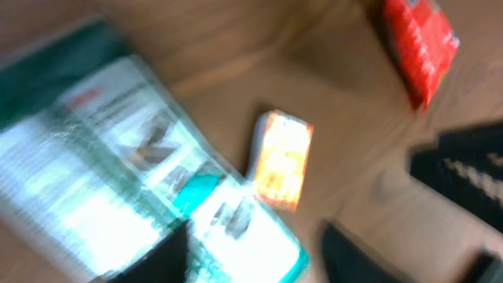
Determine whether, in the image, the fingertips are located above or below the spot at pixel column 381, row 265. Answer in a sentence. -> The fingertips appear above the spot at pixel column 381, row 265 in the image.
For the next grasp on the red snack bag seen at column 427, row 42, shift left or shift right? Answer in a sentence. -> To reach the red snack bag seen at column 427, row 42, the hand has to go right.
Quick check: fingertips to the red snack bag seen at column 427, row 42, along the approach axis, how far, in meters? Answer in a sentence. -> Looking down the gripper's axis, the fingertips are behind the red snack bag seen at column 427, row 42 by 0.244 meters.
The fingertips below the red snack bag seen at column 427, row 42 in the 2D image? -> Yes.
